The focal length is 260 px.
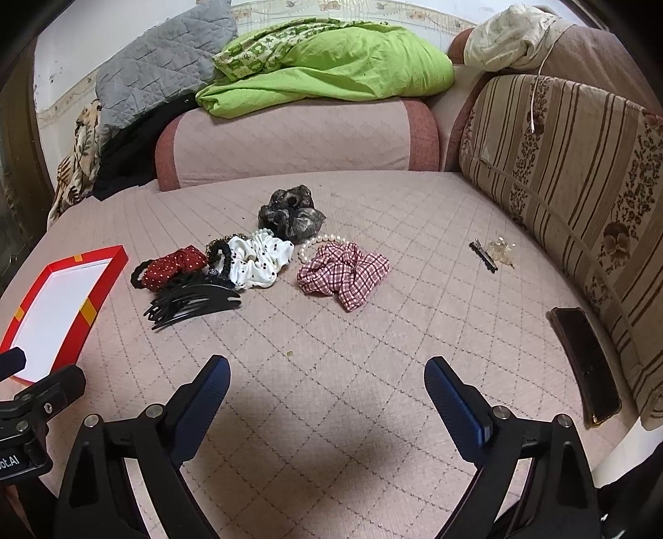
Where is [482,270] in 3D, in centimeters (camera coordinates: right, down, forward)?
(20.9, -2.2, 29.8)

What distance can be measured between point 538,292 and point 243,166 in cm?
66.6

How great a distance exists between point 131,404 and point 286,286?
0.21m

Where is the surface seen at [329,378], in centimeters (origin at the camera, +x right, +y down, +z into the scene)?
(0.2, 7.7, 20.3)

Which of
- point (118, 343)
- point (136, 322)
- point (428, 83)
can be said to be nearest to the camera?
point (118, 343)

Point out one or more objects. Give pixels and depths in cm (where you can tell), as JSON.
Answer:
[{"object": "dark phone", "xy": [584, 365]}, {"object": "checked scrunchie", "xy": [344, 274], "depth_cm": 26.2}, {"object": "green cover", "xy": [332, 79], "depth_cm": 46.7}, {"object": "striped cushion", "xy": [580, 174]}]

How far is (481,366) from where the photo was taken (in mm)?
195

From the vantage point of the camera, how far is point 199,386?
0.266 feet

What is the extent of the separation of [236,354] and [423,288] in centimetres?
21.0

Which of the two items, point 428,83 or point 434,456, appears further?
point 428,83

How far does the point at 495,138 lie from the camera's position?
407 millimetres

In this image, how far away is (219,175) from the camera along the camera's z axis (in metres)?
0.58

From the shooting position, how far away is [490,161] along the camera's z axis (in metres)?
0.44

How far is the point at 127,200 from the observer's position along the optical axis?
521 mm

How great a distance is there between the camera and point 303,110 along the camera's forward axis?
520 millimetres

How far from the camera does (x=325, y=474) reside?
14.5 cm

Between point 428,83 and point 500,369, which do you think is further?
point 428,83

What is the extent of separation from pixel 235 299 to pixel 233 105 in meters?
0.51
